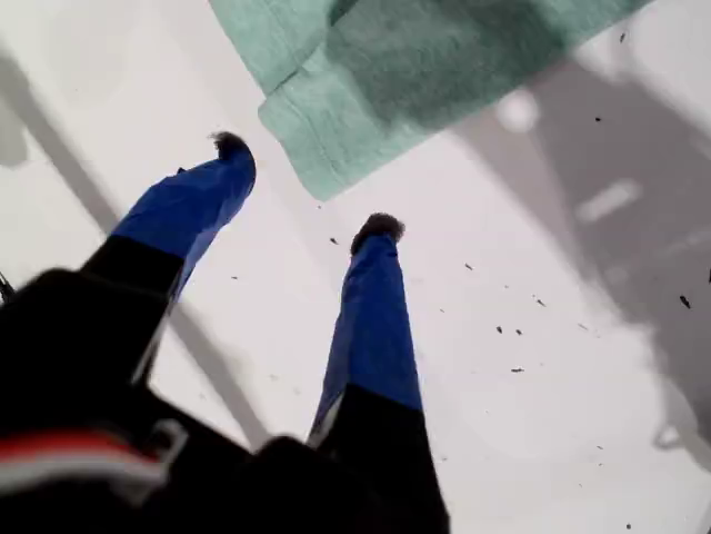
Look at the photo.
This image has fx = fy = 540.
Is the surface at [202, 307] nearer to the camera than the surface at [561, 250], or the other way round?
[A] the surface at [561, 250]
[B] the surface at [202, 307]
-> [A]
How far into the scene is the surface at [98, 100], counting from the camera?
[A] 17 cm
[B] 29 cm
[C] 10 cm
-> [B]
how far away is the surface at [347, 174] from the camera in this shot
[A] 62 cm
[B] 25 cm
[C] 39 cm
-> [B]
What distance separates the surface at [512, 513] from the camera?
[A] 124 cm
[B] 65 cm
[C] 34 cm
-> [C]
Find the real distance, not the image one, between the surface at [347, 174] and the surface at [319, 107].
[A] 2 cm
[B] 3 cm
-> [B]
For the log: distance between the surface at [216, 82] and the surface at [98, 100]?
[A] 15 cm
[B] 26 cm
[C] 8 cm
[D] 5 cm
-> [C]
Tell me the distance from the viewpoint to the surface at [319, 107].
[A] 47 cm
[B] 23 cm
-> [B]
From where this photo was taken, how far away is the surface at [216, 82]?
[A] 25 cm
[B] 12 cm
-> [A]
